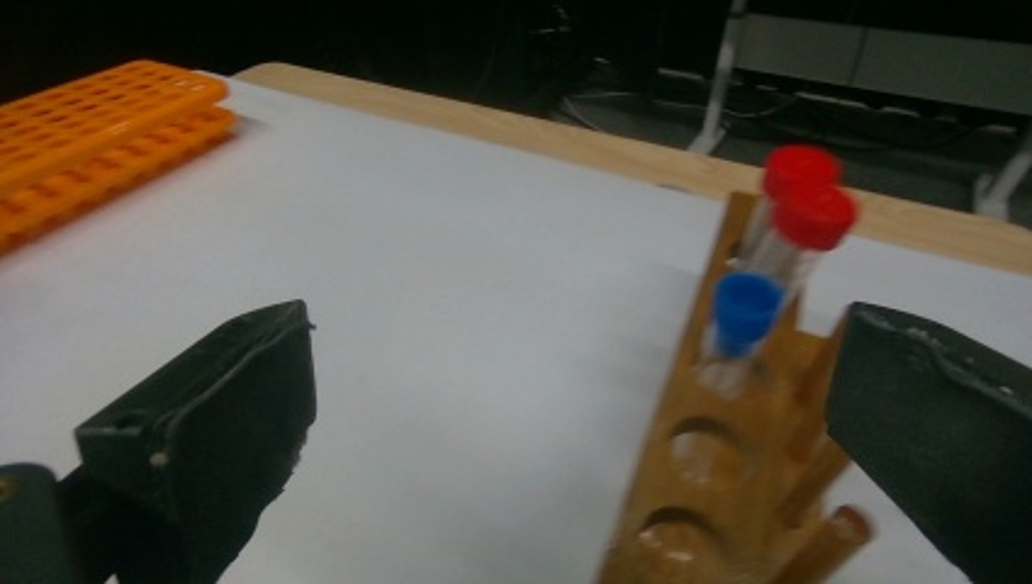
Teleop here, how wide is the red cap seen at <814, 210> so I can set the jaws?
It measures about 1.8 centimeters.

